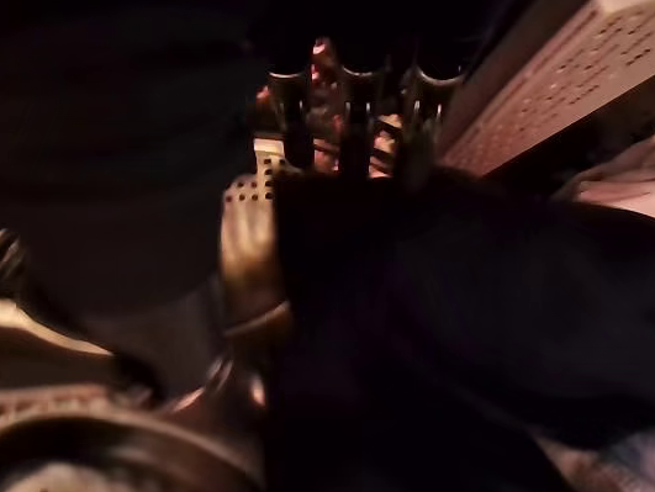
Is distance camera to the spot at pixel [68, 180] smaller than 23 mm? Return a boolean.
False
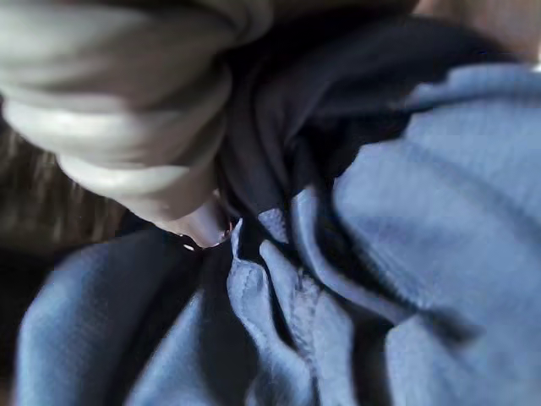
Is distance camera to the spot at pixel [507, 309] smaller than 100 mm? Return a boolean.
True
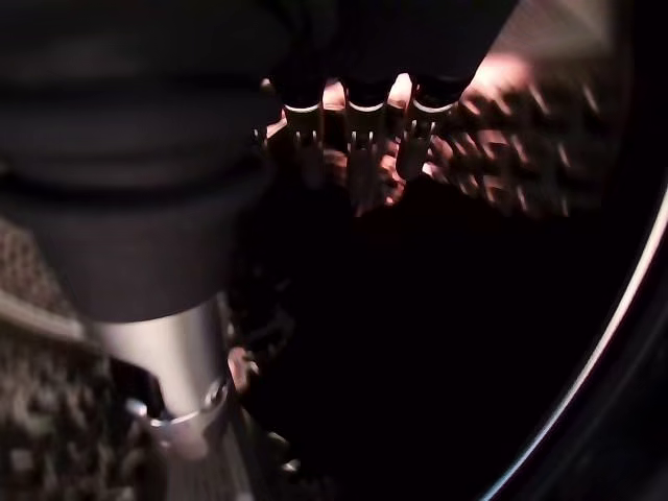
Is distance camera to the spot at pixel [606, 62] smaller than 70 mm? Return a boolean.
False
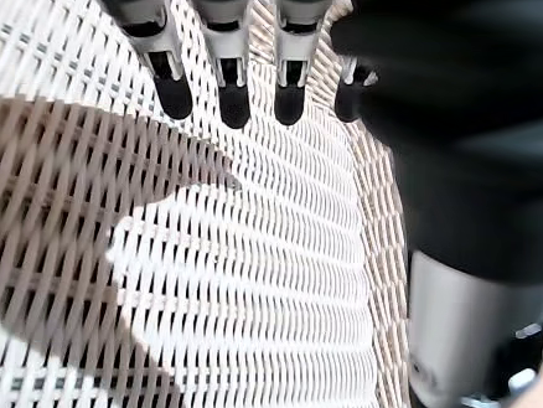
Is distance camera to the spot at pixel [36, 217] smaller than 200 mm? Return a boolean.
True
